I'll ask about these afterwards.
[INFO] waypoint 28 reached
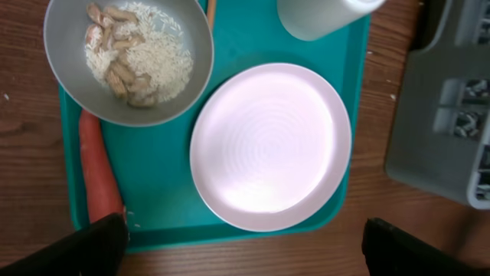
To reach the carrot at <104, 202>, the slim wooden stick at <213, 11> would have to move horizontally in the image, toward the left.
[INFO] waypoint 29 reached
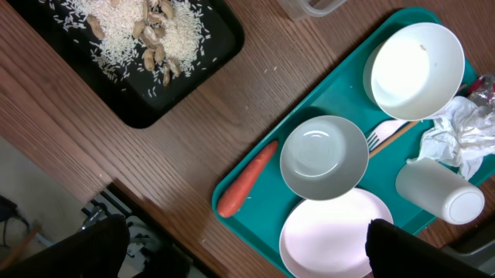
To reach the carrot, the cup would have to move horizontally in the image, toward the left.
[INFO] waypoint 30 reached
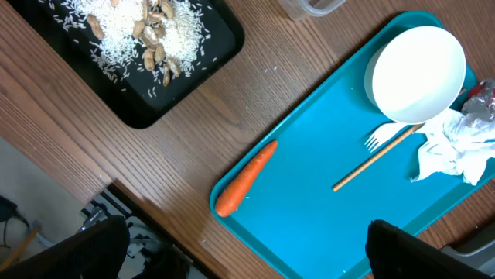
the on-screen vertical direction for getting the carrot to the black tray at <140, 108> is up
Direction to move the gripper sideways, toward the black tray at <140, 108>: left.
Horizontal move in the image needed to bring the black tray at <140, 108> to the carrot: right.
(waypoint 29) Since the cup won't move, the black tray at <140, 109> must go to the right in the image to meet it.
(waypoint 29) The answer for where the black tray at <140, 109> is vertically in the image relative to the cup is up.
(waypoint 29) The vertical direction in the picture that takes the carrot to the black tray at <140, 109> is up.
